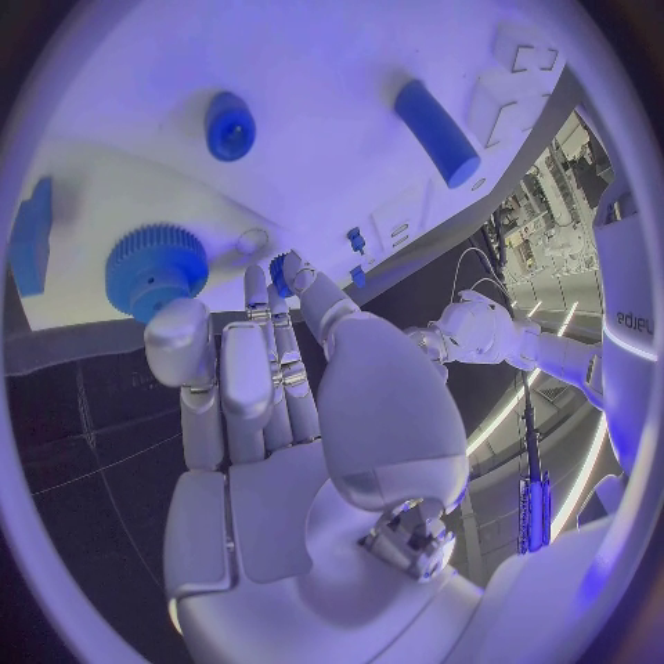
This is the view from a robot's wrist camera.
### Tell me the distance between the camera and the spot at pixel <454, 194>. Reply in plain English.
The distance from the camera to the spot at pixel <454, 194> is 175mm.

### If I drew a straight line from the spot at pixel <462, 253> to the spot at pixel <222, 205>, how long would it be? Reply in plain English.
The spot at pixel <222, 205> lies at a distance from the spot at pixel <462, 253> of about 837mm.

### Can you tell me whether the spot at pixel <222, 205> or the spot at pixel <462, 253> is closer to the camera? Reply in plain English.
Comparing the spot at pixel <222, 205> with the spot at pixel <462, 253>, the nearer to the camera is the spot at pixel <222, 205>.

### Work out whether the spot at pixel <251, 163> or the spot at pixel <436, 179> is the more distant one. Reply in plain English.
Of the spot at pixel <251, 163> and the spot at pixel <436, 179>, the one with the larger depth is the spot at pixel <436, 179>.

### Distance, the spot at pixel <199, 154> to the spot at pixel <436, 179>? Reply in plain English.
The distance from the spot at pixel <199, 154> to the spot at pixel <436, 179> is 191mm.

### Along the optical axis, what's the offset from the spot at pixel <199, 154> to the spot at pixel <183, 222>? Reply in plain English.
The range offset of the spot at pixel <183, 222> beyond the spot at pixel <199, 154> is 27mm.

